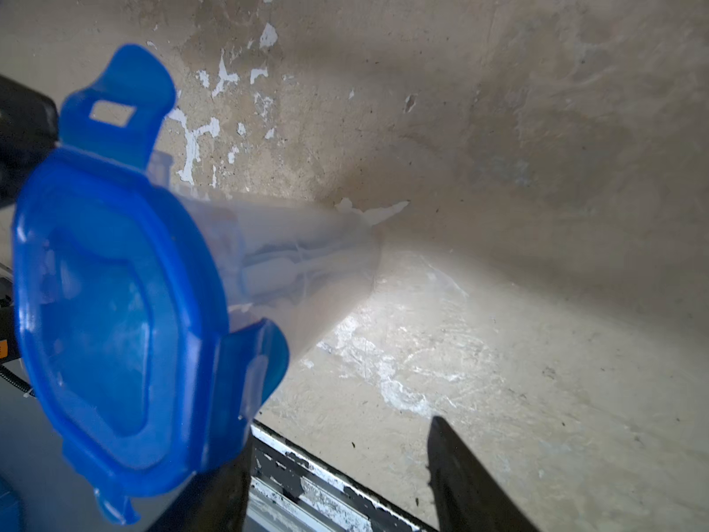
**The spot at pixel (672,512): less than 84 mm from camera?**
nope

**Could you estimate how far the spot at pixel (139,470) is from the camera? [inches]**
3.0 in

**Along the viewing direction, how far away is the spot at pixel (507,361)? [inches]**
7.1 in

